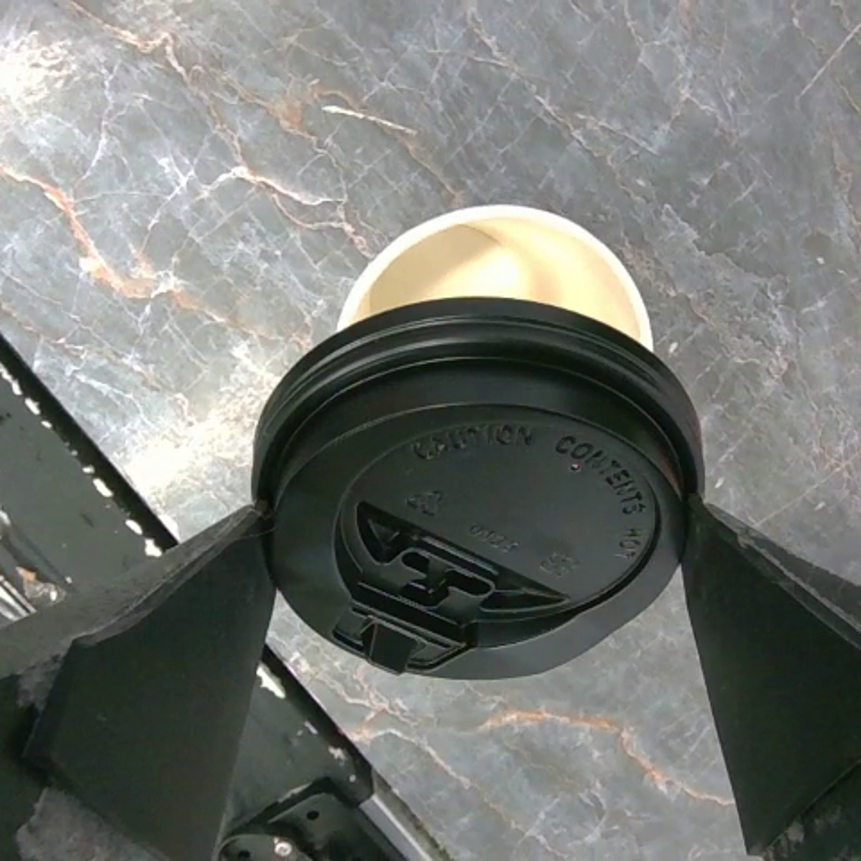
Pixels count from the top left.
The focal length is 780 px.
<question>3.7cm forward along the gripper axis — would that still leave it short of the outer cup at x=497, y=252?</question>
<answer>yes</answer>
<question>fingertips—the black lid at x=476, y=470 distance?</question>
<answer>roughly 0.019m</answer>
